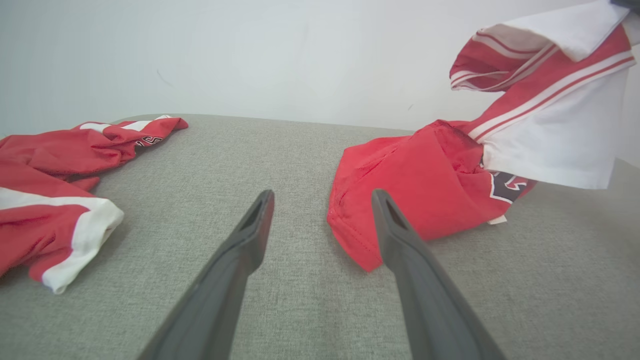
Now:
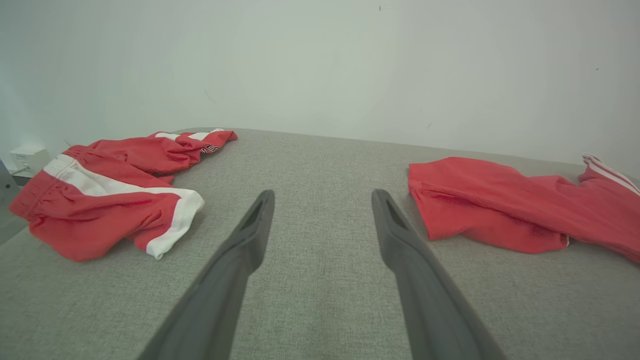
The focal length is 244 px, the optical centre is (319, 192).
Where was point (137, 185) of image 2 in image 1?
[39, 194]
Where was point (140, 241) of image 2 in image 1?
[36, 271]
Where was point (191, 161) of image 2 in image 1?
[122, 157]
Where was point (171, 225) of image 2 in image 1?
[72, 248]
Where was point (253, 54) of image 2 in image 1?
[209, 27]
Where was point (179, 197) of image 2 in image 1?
[86, 209]
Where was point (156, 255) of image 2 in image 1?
[55, 289]
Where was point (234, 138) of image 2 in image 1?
[183, 126]
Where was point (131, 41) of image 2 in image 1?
[66, 16]
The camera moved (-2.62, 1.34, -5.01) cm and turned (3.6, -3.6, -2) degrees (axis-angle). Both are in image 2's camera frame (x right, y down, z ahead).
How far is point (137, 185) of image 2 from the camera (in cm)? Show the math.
Same point in image 1: (39, 194)
Lens distortion: too large to triangulate
Estimated depth ≈ 25.0 cm
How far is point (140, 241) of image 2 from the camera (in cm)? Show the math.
Same point in image 1: (36, 271)
Lens distortion: too large to triangulate
Estimated depth ≈ 21.0 cm
